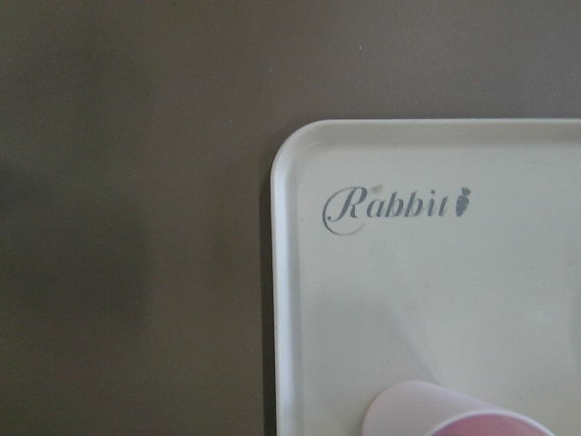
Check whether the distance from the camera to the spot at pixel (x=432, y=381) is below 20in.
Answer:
Yes
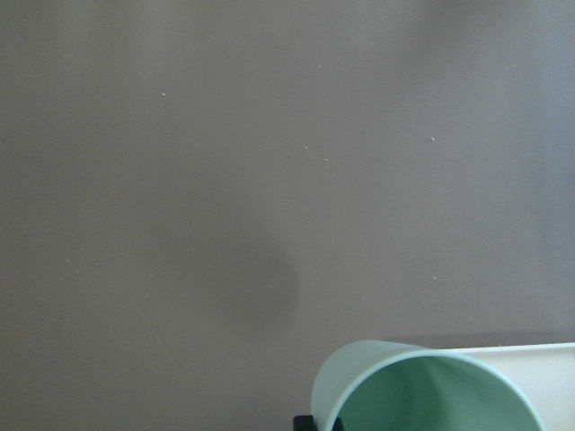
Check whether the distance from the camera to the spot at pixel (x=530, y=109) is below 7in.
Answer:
No
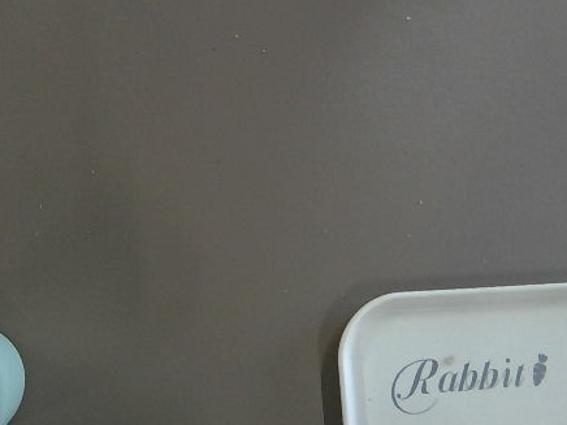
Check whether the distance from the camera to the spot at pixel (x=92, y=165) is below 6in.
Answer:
No
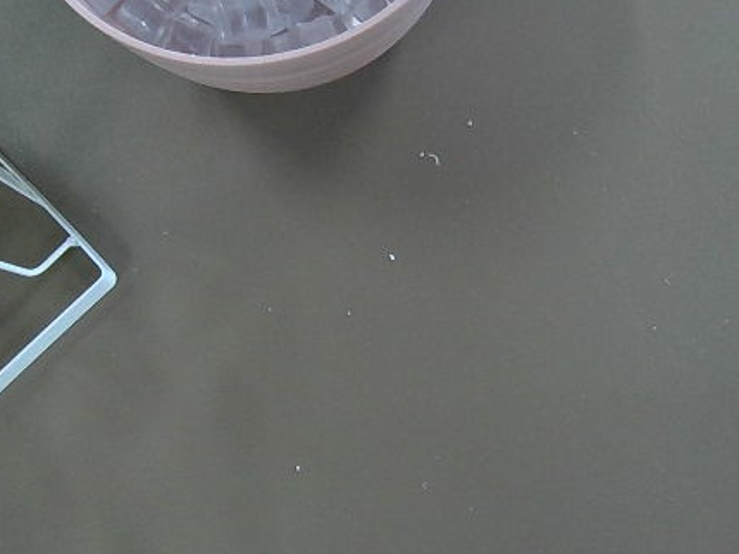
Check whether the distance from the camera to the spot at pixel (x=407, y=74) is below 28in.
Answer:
Yes
